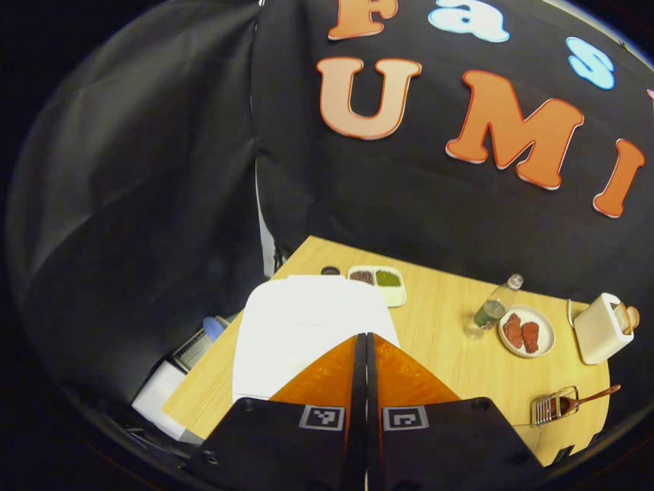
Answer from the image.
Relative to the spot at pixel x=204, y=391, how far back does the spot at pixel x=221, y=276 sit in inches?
approx. 26.4 inches
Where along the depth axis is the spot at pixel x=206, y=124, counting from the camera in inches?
approx. 25.3 inches
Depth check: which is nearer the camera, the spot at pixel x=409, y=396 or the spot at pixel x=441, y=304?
the spot at pixel x=409, y=396
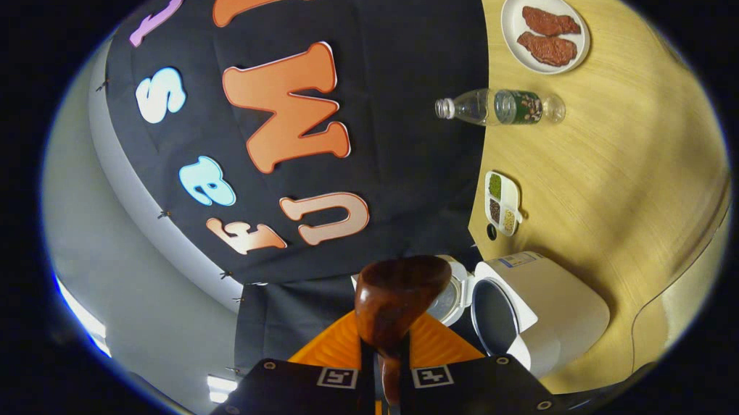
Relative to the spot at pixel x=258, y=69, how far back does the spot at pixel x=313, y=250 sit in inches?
approx. 22.7 inches
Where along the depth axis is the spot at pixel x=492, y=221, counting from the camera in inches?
approx. 25.1 inches
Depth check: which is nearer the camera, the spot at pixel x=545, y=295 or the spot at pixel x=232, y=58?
the spot at pixel x=545, y=295
